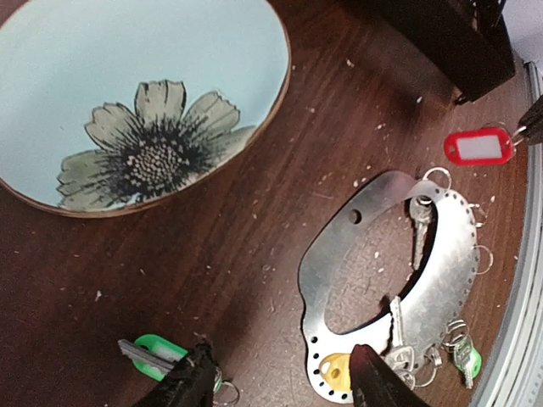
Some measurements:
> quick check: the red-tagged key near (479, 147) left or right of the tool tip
Right
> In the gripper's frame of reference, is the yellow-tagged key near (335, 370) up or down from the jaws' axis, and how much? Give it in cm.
Down by 5.3 centimeters
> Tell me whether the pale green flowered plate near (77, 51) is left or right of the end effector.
Left
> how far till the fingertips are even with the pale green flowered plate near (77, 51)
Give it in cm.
9.1 centimeters
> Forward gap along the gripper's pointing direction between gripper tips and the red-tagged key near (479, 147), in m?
0.083 meters
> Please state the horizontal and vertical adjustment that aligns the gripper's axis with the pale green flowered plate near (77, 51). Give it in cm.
Left by 12.7 centimeters / up by 12.4 centimeters
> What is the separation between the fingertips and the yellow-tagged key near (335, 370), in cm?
6.7 centimeters
